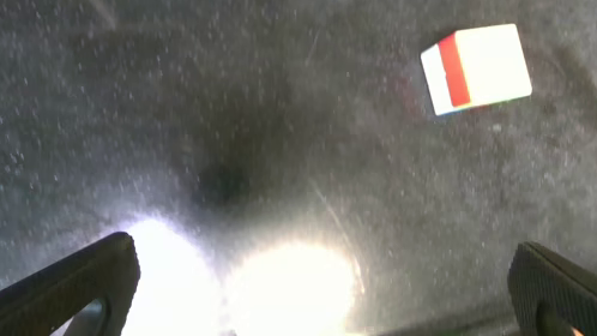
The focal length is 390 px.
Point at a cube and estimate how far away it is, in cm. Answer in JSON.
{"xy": [477, 69], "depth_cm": 27.1}
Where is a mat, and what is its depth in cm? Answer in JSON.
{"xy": [242, 48], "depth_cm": 27.9}
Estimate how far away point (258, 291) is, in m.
0.26
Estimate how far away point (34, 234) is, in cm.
23.3
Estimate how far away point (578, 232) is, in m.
0.32
